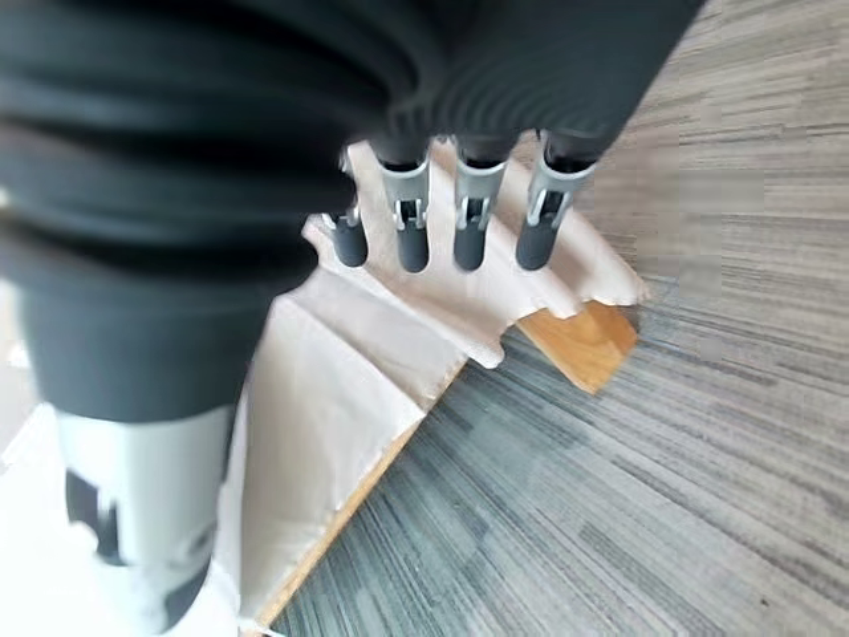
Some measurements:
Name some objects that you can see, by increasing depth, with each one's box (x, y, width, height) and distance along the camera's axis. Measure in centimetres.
white cloth: [0, 145, 645, 492]; 48.3 cm
wooden board: [256, 301, 381, 325]; 63.4 cm

